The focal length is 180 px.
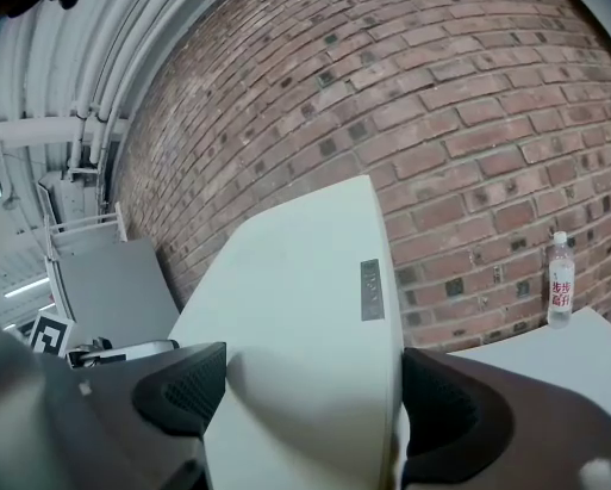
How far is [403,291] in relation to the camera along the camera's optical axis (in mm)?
385

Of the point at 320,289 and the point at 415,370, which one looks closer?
the point at 415,370

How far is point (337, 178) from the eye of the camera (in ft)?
1.35

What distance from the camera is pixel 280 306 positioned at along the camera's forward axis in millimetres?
99

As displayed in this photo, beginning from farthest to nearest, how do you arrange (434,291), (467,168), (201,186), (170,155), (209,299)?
(170,155) > (201,186) > (434,291) > (467,168) > (209,299)

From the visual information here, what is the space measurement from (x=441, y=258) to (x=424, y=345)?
0.780ft

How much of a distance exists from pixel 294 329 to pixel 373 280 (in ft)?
0.16

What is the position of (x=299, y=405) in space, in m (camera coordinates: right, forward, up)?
(-0.003, 0.059, -0.067)

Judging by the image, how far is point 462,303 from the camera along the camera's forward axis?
32.2 cm

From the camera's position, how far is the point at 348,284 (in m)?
0.09

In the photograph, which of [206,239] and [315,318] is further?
[206,239]

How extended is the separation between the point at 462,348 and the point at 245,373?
21.25 inches

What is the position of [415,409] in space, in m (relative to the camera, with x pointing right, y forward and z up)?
(0.048, 0.052, -0.072)

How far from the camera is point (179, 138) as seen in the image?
2.173 ft

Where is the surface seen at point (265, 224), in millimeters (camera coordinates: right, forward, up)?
(-37, 163, 19)

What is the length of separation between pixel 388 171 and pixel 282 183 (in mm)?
267

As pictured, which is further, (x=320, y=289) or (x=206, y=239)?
(x=206, y=239)

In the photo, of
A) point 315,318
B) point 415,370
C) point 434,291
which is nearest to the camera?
point 415,370

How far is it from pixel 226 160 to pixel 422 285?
2.208 ft

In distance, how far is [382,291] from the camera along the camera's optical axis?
80mm

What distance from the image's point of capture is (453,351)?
0.34 meters

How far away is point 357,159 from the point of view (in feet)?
1.25

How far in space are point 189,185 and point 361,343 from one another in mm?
832
